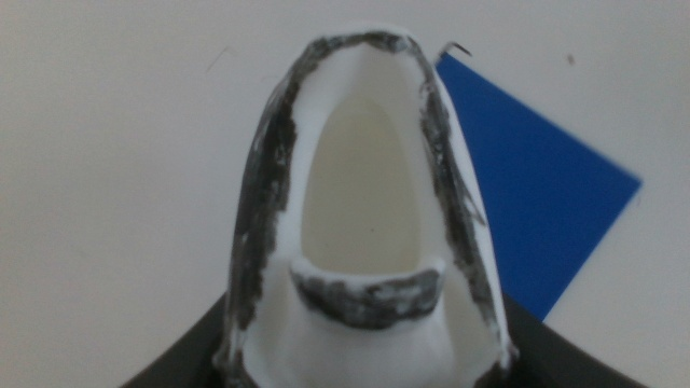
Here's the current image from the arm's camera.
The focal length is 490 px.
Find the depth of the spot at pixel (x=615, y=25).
Around 23.1cm.

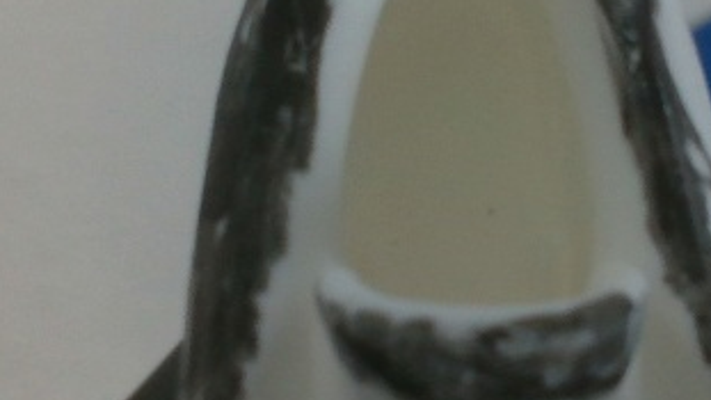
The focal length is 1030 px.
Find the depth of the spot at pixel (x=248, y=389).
Around 7.4cm.

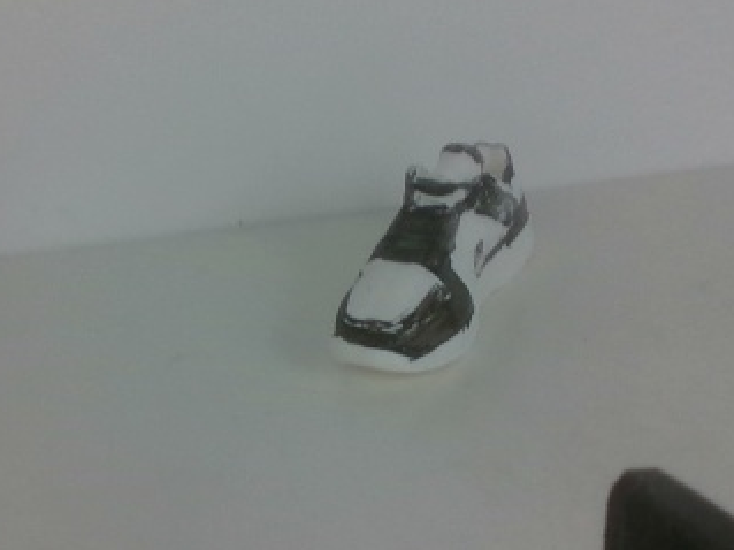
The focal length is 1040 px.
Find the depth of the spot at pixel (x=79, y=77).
Around 60.4cm.

